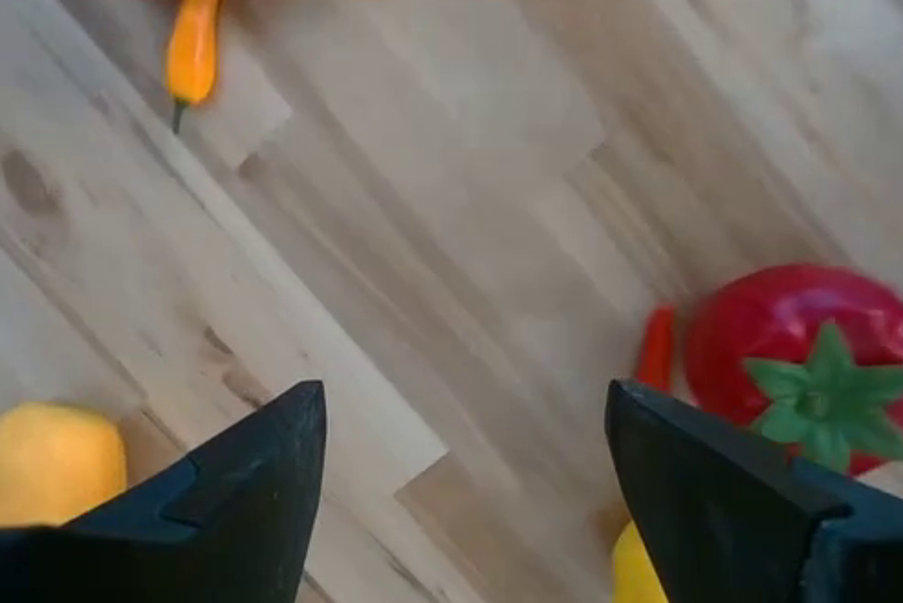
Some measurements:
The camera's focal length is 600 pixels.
- How far ahead, along the approach direction, is the red fruit @ (814, 367) from the gripper fingers in cm?
- I'd say 5.3 cm.
- Is the gripper currently to the right of the red fruit @ (814, 367), so that it must move left? Answer yes or no.
- No
